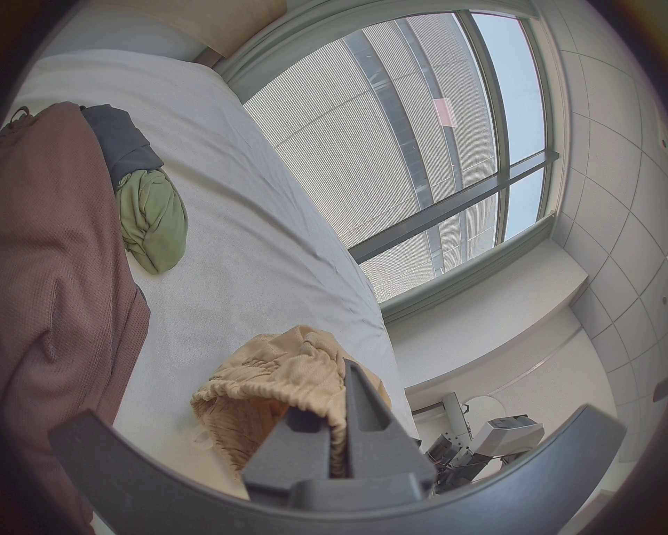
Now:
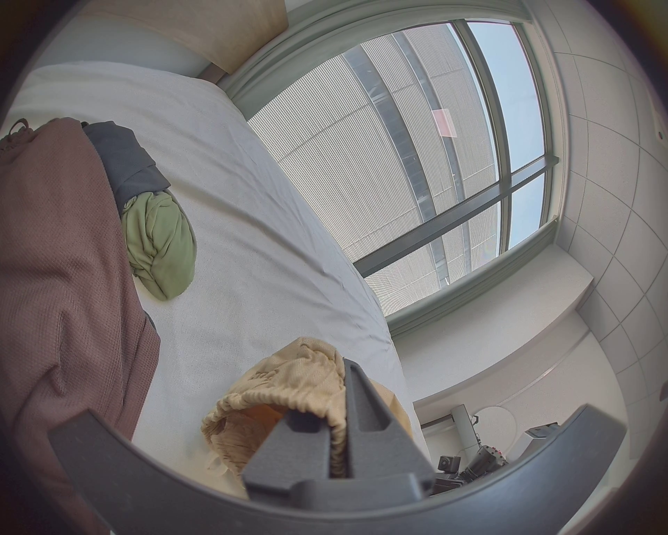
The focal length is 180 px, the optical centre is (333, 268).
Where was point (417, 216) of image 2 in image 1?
[415, 205]
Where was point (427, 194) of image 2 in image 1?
[426, 183]
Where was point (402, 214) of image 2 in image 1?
[400, 203]
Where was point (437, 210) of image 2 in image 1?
[435, 199]
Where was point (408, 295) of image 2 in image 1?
[402, 283]
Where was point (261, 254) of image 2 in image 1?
[253, 233]
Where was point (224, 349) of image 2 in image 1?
[213, 323]
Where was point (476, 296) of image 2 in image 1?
[469, 286]
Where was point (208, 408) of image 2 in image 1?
[198, 382]
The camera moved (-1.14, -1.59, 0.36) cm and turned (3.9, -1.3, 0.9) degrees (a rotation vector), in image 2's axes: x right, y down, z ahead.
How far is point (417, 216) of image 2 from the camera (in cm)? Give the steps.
Same point in image 1: (415, 205)
Lens distortion: too large to triangulate
Depth by eye ≈ 138.5 cm
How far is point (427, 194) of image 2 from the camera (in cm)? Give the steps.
Same point in image 1: (426, 183)
Lens distortion: too large to triangulate
Depth by eye ≈ 126.8 cm
